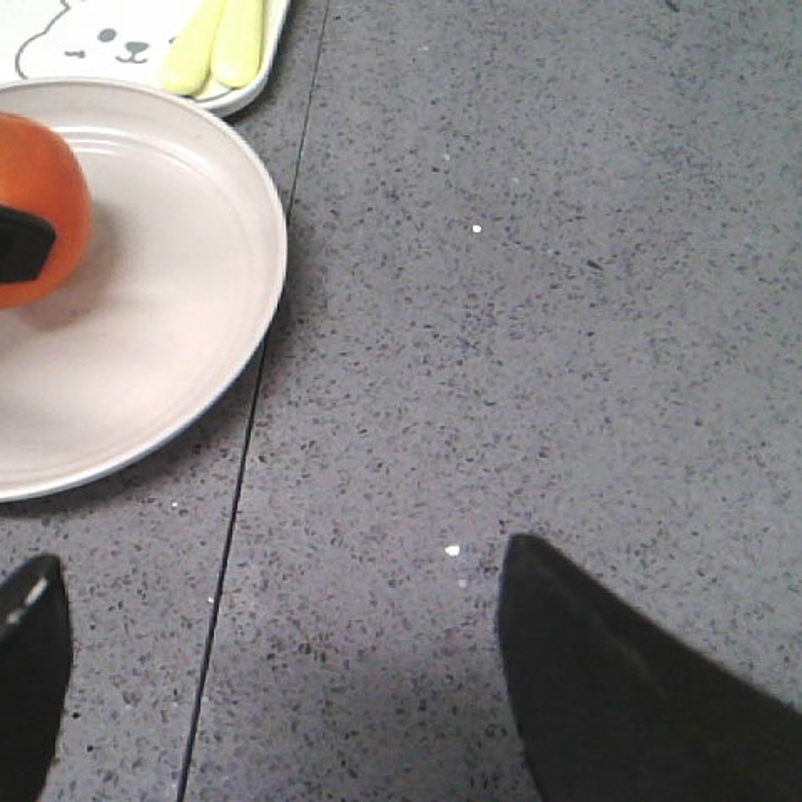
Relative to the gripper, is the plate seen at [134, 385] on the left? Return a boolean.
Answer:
true
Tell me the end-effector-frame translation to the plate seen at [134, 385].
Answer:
It's 5.4 cm left, 3.5 cm down and 18.2 cm forward in the gripper's frame.
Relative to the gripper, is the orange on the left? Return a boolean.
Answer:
true
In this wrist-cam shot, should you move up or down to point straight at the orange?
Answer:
I'd say up.
